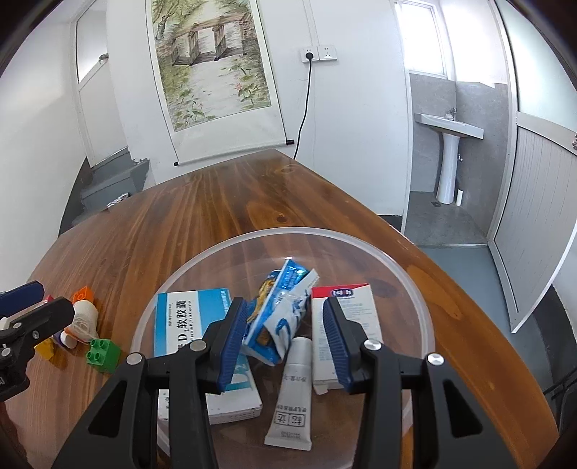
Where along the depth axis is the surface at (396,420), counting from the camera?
0.041 m.

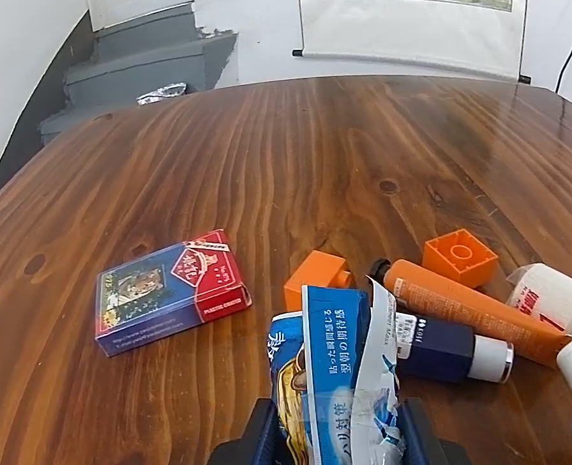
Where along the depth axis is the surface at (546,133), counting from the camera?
0.429 m.

